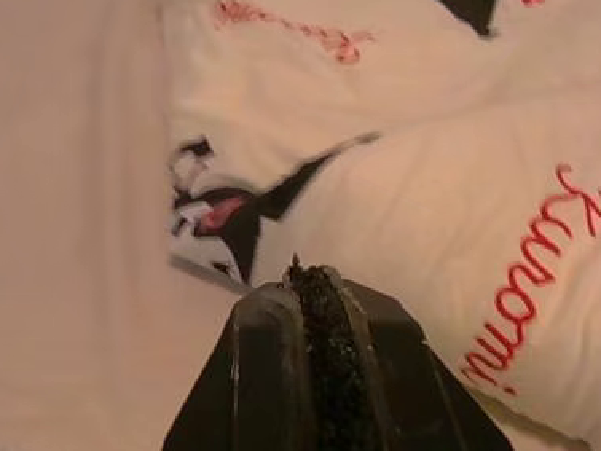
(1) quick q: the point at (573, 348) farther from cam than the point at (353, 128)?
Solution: No
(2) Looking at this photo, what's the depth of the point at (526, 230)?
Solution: Approximately 35.0 cm
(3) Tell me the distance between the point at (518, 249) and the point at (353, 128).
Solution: Approximately 17.2 cm
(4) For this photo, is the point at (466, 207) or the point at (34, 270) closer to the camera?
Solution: The point at (466, 207)
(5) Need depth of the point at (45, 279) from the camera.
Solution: Approximately 44.1 cm
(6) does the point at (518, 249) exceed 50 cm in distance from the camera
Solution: No
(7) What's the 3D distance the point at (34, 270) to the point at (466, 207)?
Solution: Approximately 29.7 cm
